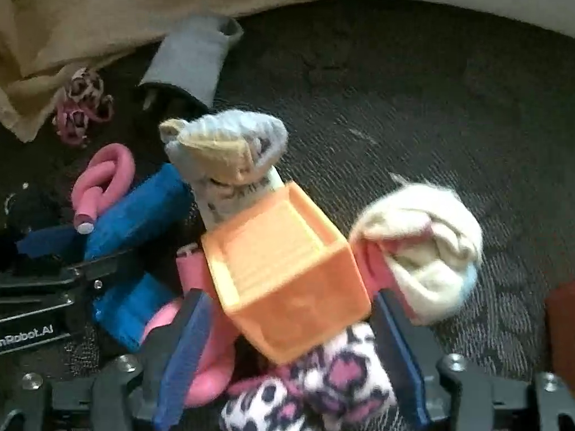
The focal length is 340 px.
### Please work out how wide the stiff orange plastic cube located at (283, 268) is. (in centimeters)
5.2 centimeters

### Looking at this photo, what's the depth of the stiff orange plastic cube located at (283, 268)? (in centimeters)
Around 12.7 centimeters.

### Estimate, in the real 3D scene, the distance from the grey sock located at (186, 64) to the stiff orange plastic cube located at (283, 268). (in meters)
The distance is about 0.168 meters.

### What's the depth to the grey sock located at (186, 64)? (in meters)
Roughly 0.218 meters.

